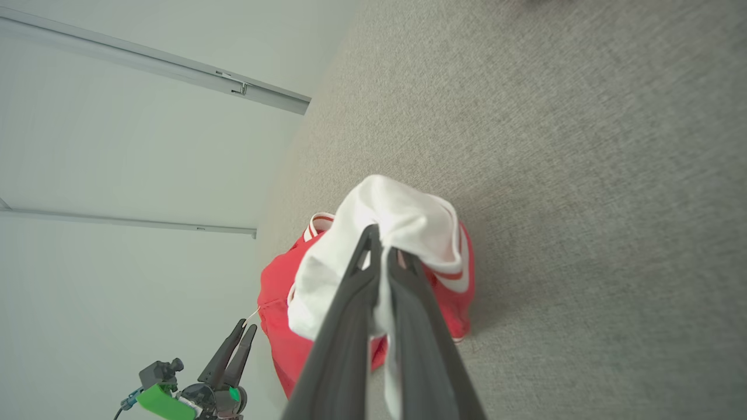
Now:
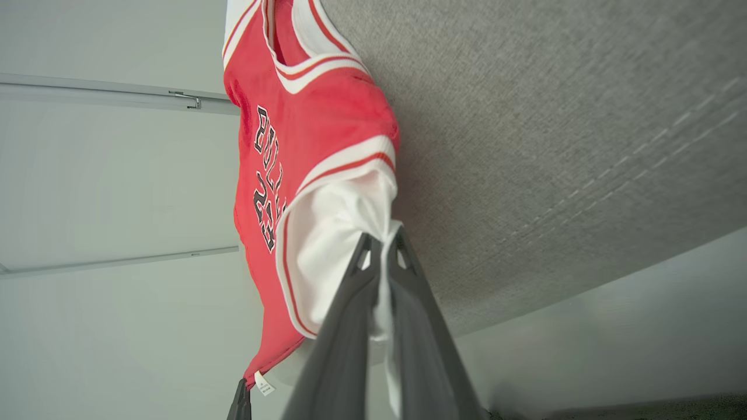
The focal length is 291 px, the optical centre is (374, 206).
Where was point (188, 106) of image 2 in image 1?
[232, 90]
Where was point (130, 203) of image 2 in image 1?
[148, 170]
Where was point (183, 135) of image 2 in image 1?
[221, 116]
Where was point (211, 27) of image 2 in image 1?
[281, 16]
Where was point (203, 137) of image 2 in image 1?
[241, 122]
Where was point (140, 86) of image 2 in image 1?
[191, 60]
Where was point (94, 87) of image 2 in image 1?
[142, 51]
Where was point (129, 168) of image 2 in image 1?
[157, 137]
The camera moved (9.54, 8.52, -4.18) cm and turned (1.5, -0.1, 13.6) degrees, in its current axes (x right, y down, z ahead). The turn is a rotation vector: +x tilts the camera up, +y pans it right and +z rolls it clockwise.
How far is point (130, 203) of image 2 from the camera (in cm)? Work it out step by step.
Match in image 1: (148, 170)
Lens distortion: too large to triangulate
Estimated depth ≈ 90.1 cm
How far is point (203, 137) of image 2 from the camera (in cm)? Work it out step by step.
Match in image 1: (241, 122)
Lens distortion: small
Without the rotation = (241, 122) rotated by (-1.5, 0.1, -13.6) degrees = (227, 163)
Shift in y = 163 - 137 = 26 px
Pixels from centre = 163 - 206 = -43 px
Depth = (focal length * move down - pixels from centre * move ahead) / shift = (291 * 8.52 - (-43) * (-4.18)) / 26 = (2479.32 - 179.74) / 26 = 2299.58 / 26 = 88.4 cm
